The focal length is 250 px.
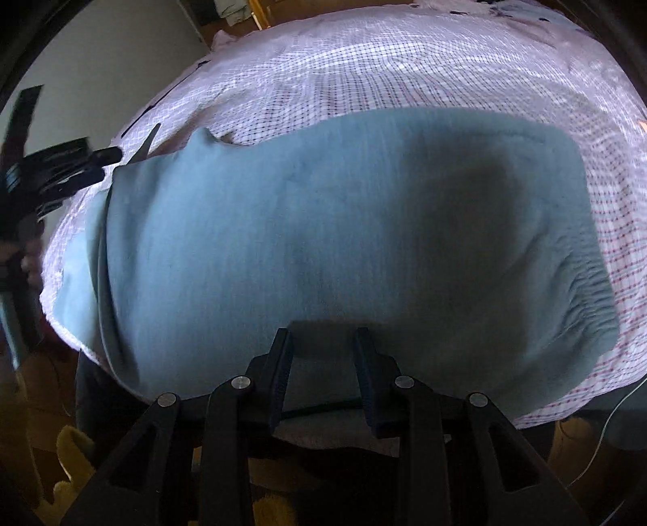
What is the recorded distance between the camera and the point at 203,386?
128 mm

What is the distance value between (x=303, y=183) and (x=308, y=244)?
41 mm

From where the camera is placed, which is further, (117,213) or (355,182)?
(117,213)

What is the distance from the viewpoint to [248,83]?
0.28 m

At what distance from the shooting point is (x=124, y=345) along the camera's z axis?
159mm

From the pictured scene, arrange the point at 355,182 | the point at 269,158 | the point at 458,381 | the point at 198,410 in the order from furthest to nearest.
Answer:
the point at 269,158
the point at 355,182
the point at 458,381
the point at 198,410

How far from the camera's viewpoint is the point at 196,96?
1.130 feet

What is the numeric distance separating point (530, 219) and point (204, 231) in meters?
0.20

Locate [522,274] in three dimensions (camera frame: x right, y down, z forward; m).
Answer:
(0.097, 0.001, 0.093)

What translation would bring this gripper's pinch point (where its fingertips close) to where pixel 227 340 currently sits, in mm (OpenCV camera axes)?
(-56, 2, 2)

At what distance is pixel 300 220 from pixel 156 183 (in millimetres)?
157

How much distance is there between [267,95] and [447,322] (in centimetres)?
27.7

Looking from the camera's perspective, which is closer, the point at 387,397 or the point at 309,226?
the point at 387,397

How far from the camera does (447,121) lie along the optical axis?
111 millimetres

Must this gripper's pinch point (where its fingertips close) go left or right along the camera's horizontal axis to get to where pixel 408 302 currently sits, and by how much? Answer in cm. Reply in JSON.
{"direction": "right", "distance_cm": 3.7}

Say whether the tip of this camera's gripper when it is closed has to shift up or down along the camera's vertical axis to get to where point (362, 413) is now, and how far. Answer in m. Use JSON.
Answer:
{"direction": "down", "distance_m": 0.029}

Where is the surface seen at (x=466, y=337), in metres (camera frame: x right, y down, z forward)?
(0.065, 0.029, 0.097)

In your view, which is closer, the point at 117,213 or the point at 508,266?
the point at 508,266

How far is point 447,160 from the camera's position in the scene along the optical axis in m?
0.11

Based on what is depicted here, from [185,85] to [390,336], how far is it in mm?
827

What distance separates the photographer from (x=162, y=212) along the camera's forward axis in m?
0.18

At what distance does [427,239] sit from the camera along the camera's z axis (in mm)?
111

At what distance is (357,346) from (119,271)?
0.22 metres

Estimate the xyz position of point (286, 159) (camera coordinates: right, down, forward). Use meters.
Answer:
(-0.024, -0.074, 0.150)

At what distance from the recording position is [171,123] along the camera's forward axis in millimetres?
324

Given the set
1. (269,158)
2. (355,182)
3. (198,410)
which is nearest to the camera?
(198,410)

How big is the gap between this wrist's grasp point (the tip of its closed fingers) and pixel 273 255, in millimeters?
55
